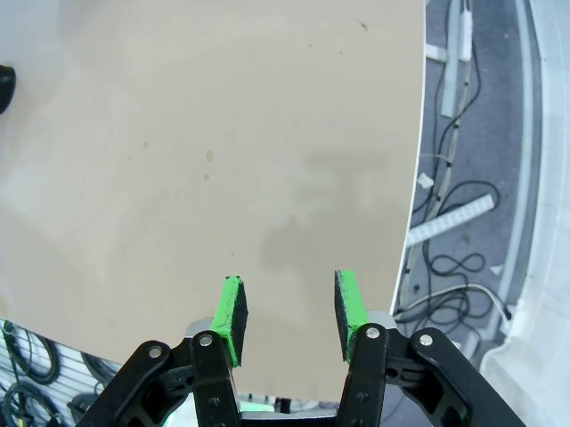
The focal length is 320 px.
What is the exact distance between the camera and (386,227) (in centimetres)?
34.6

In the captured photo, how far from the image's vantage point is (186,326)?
367mm

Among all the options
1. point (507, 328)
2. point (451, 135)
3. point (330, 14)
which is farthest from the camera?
point (507, 328)

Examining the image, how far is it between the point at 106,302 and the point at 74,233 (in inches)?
3.87

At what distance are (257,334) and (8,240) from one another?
0.402 metres

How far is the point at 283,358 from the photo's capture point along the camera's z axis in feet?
1.218

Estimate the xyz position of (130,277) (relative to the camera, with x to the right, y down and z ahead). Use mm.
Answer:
(-190, 71, 361)

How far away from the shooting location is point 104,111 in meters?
0.333

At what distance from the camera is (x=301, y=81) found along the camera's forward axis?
0.325 meters

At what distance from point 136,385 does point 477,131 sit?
1.409 metres

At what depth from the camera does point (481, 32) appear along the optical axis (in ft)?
3.492

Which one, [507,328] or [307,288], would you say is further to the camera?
[507,328]

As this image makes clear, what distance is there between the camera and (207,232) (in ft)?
1.150

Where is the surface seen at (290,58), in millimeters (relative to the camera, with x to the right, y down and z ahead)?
(6, -176, 321)

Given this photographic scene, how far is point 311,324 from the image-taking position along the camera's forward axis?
364 mm

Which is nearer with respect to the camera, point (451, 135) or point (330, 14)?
point (330, 14)

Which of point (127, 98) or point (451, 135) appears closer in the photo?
point (127, 98)

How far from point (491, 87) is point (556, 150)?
0.395 metres

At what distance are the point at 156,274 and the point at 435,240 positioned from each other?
44.78 inches

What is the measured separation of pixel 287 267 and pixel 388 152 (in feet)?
0.552

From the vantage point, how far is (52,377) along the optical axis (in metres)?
0.550

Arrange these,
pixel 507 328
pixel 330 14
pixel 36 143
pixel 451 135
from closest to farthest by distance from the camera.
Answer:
pixel 330 14 < pixel 36 143 < pixel 451 135 < pixel 507 328

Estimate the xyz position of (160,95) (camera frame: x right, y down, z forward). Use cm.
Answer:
(-14.2, -14.1, 33.0)
